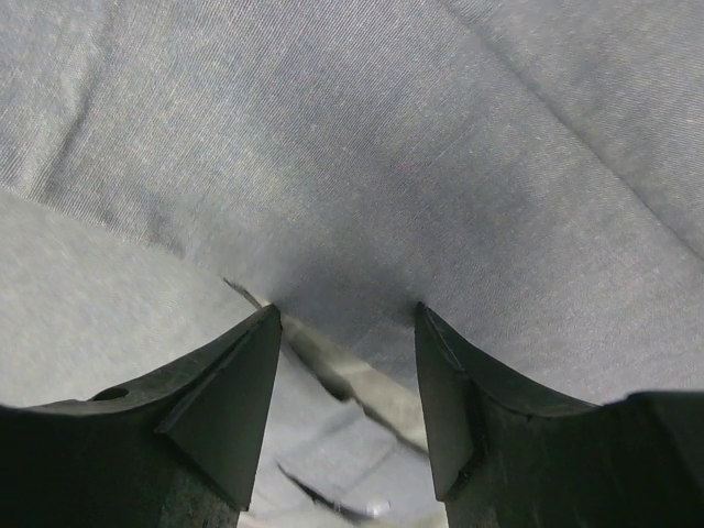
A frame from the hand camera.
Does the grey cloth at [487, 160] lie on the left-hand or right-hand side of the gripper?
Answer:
Right
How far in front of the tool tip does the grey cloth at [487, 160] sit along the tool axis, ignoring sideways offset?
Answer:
1.4cm
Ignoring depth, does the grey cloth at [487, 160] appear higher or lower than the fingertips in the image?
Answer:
Higher
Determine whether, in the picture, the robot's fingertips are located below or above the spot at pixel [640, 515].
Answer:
Above
